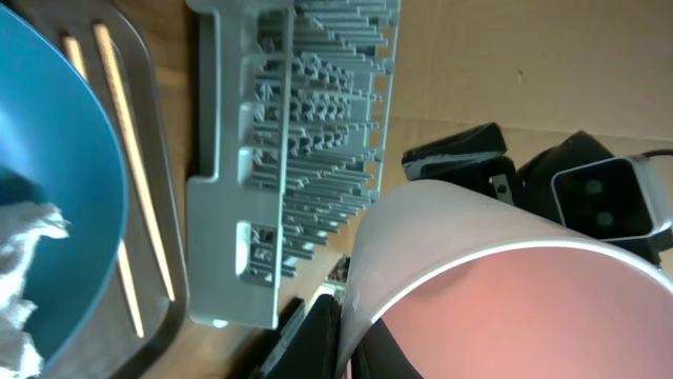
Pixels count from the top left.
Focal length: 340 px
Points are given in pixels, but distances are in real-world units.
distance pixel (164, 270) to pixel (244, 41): 216 mm
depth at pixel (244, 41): 287 mm
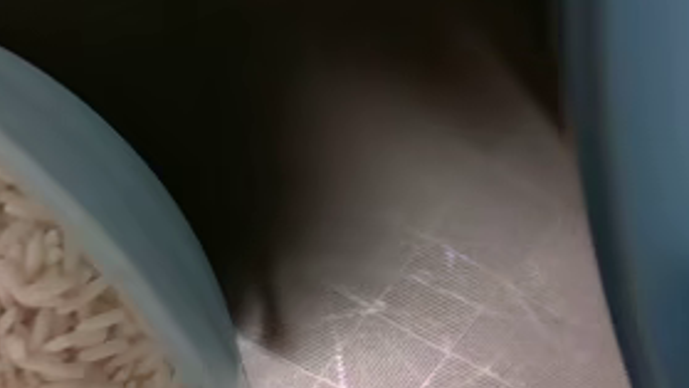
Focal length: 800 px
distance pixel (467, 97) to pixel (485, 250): 21 mm
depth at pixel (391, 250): 107 mm
